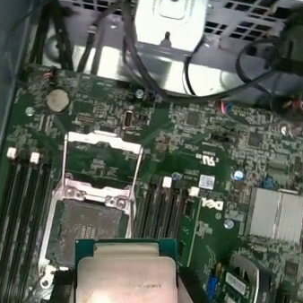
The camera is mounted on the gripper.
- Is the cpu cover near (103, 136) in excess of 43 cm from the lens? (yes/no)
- no
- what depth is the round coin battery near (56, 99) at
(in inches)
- 12 in
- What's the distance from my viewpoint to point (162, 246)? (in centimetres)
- 16 cm
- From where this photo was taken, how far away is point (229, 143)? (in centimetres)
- 33 cm
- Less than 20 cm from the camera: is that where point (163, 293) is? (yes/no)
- yes
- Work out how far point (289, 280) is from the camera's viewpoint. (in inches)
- 13 in
